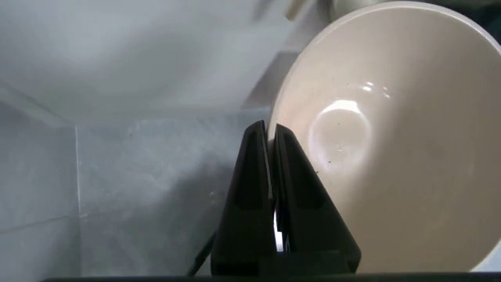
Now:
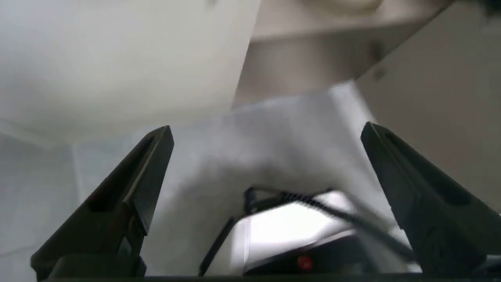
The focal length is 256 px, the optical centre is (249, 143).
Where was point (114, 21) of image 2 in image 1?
[165, 23]
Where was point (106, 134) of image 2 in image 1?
[114, 120]
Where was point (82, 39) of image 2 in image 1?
[130, 35]
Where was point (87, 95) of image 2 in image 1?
[113, 83]
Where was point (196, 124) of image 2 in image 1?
[200, 119]
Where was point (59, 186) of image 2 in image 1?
[61, 167]
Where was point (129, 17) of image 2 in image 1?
[179, 22]
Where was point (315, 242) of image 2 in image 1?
hidden
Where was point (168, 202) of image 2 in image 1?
[165, 193]
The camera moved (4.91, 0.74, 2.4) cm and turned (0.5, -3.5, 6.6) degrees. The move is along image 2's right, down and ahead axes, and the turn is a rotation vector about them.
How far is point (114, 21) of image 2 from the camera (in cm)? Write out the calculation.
Match in image 1: (165, 23)
Lens distortion: small
Corrected for the turn = (165, 23) rotated by (-0.5, 3.5, -6.6) degrees = (170, 37)
Parallax in x = 170 - 114 = 56 px
Pixels from centre = 170 - 249 = -79 px
Depth = (focal length × move right - pixels from centre × move ahead) / parallax = (256 × 4.91 - (-79) × 2.4) / 56 = (1256.96 - (-189.6)) / 56 = 1446.56 / 56 = 25.8 cm
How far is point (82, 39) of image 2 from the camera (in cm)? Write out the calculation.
Match in image 1: (130, 35)
Lens distortion: small
Corrected for the turn = (130, 35) rotated by (-0.5, 3.5, -6.6) degrees = (138, 54)
Parallax in x = 138 - 82 = 56 px
Pixels from centre = 138 - 249 = -111 px
Depth = (focal length × move right - pixels from centre × move ahead) / parallax = (256 × 4.91 - (-111) × 2.4) / 56 = (1256.96 - (-266.4)) / 56 = 1523.36 / 56 = 27.2 cm
